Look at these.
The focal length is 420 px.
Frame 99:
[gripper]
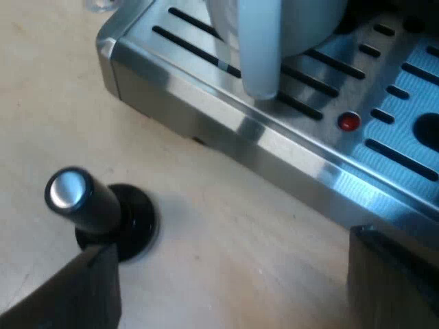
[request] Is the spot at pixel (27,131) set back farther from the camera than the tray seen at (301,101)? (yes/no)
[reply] yes
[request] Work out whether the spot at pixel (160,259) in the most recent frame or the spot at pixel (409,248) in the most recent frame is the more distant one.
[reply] the spot at pixel (160,259) in the most recent frame
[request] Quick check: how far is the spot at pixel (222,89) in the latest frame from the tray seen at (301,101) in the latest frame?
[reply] 0.043 m
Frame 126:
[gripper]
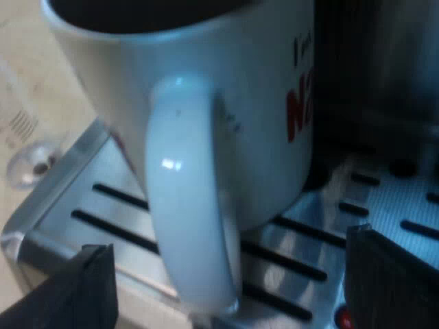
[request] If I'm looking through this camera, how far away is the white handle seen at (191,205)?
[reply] 0.091 m
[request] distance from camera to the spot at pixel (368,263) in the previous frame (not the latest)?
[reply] 0.100 m
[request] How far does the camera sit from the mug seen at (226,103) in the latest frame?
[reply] 0.115 m
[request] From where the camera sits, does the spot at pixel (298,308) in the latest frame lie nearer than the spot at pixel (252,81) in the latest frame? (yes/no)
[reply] no
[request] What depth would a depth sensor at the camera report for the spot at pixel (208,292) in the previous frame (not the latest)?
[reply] 0.241 m
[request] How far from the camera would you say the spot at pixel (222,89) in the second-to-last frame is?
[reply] 0.225 m
